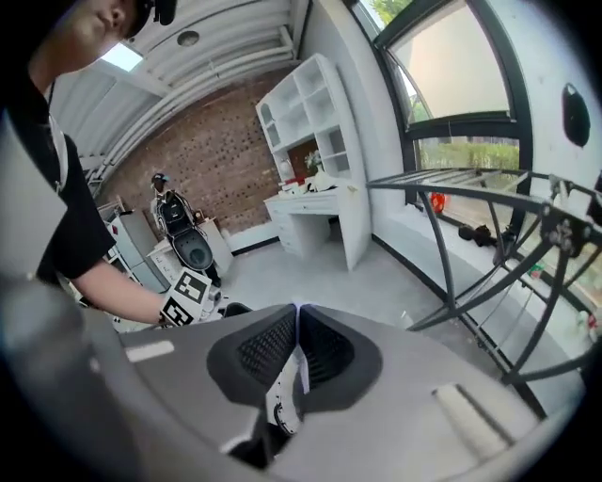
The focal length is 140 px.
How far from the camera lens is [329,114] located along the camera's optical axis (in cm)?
113.6

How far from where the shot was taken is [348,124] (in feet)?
3.371

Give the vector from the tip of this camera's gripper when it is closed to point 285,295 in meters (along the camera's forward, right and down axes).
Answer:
(1.188, -0.118, 0.525)

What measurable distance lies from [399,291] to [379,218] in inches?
28.55

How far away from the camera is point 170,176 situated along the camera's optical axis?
181.4 cm

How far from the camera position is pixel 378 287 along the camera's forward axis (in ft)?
3.368

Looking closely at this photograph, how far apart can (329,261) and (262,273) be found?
2.741 feet

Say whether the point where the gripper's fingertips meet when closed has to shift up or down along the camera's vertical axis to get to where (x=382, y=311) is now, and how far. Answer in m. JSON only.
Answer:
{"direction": "down", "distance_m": 0.485}

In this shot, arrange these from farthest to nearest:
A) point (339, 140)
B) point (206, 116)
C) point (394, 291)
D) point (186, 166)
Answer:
point (186, 166) > point (206, 116) > point (339, 140) > point (394, 291)

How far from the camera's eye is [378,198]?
4.051ft

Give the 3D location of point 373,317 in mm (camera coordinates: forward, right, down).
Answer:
(830, 517, 571)

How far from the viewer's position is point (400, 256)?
3.729 ft

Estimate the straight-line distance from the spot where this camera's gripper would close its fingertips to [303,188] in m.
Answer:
1.256

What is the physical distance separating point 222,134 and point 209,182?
76.4cm

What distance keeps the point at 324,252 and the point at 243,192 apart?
1535mm

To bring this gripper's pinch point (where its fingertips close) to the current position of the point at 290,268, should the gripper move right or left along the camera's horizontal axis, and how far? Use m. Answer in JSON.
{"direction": "left", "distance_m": 0.091}

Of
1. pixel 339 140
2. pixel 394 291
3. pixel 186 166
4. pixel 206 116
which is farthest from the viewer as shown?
pixel 186 166

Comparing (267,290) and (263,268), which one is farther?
(263,268)

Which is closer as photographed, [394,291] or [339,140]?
[394,291]

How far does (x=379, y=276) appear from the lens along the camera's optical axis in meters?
1.120

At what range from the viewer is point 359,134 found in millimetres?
1114

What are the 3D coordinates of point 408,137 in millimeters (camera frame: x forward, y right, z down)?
(876, 921, -808)

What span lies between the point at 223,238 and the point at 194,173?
119.4 centimetres

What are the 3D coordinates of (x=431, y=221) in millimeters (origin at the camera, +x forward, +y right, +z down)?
(313, 371, -36)

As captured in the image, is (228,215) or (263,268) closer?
(263,268)

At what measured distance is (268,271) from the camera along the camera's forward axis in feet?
5.672

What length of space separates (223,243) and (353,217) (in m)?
2.045
